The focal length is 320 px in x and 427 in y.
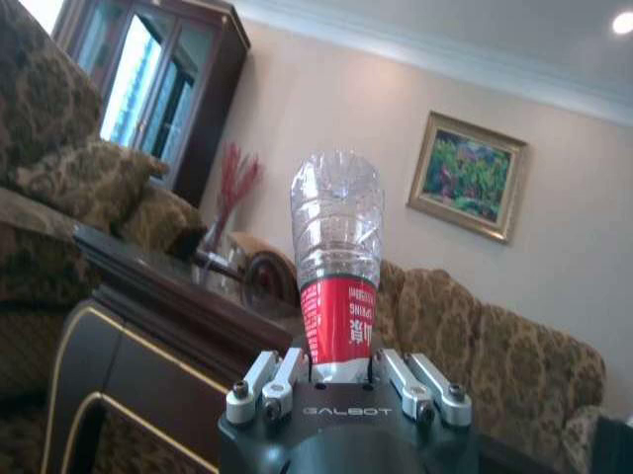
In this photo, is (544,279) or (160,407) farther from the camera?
(544,279)

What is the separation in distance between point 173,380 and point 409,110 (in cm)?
261.7

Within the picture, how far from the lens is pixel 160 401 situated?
540mm

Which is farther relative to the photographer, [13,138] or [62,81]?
[62,81]

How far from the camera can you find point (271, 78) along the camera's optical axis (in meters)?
2.92

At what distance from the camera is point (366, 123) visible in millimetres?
2786

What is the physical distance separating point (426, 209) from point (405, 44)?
114.3 cm

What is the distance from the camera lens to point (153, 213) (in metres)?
1.33

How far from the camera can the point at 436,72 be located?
2.75m

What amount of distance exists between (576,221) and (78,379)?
9.326 ft

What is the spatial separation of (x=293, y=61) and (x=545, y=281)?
2463mm

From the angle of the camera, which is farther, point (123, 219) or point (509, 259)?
point (509, 259)

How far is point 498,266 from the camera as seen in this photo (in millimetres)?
2375

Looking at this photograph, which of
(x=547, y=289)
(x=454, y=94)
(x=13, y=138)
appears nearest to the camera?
(x=13, y=138)

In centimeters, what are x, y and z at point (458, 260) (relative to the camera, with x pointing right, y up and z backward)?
(104.2, -10.8, -244.3)

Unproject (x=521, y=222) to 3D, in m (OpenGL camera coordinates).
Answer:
(1.495, 0.103, -2.393)

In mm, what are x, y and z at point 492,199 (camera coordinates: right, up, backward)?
(1318, 239, -2478)

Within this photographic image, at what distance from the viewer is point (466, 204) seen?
2.52 m

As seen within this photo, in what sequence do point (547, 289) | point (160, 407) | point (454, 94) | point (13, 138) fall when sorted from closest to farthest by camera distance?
point (160, 407) → point (13, 138) → point (547, 289) → point (454, 94)

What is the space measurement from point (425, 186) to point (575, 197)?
1.04m

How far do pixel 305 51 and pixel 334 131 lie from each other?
68.7cm

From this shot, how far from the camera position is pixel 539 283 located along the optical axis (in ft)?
7.41

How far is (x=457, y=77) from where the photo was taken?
2.70 metres
